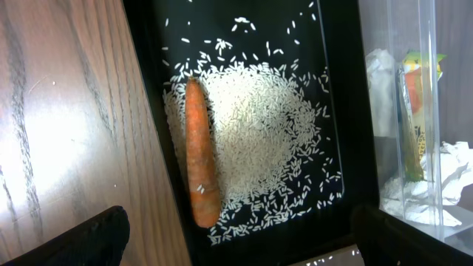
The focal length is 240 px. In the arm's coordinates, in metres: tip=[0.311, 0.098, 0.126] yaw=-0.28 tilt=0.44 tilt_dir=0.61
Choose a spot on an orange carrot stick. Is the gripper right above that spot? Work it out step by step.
Orange carrot stick: at (201, 165)
Spot straight below the gripper: (199, 157)
Offset right in the image ≈ 0.002 m
Offset up in the image ≈ -0.007 m
Image right, in the arm's axes = (cos(yaw), sin(yaw)) = (cos(-0.28), sin(-0.28)) = (0.961, -0.276)
Image up, in the arm's axes = (-sin(yaw), cos(yaw)) = (0.276, 0.961)
Move = offset right * image right + offset up * image up = 0.002 * (0.961, -0.276) + (-0.007) * (0.276, 0.961) = (0.000, -0.007) m
Goal = tip + move = (0.311, 0.098) + (0.000, -0.007) = (0.311, 0.091) m
Length of the move = sqrt(0.000^2 + (-0.007)^2) = 0.007 m
Lined up (within 0.02 m)? 0.007 < 0.02, so yes
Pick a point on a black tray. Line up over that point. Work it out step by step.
Black tray: at (307, 236)
Spot straight below the gripper: (199, 157)
Offset right in the image ≈ 0.122 m
Offset up in the image ≈ -0.101 m
Image right, in the arm's axes = (cos(yaw), sin(yaw)) = (cos(-0.28), sin(-0.28)) = (0.961, -0.276)
Image up, in the arm's axes = (-sin(yaw), cos(yaw)) = (0.276, 0.961)
Move = offset right * image right + offset up * image up = 0.122 * (0.961, -0.276) + (-0.101) * (0.276, 0.961) = (0.089, -0.131) m
Goal = tip + move = (0.311, 0.098) + (0.089, -0.131) = (0.400, -0.033) m
Length of the move = sqrt(0.089^2 + (-0.131)^2) = 0.158 m
Lined up before the move (within 0.02 m)? 0.158 >= 0.02, so no
